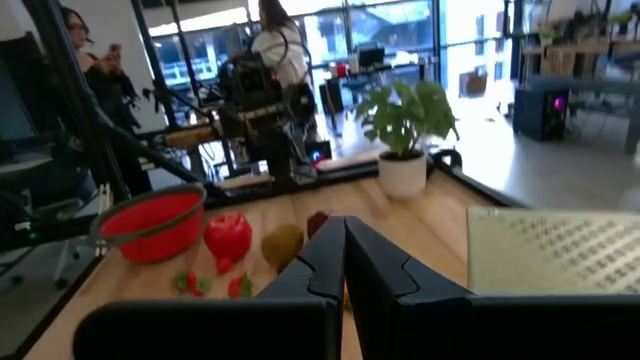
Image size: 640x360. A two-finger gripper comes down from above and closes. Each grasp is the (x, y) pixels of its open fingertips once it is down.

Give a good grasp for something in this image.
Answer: [[165, 290], [218, 284]]

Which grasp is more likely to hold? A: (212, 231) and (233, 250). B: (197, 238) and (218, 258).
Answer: A

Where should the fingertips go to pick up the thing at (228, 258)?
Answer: [[201, 241], [255, 231]]

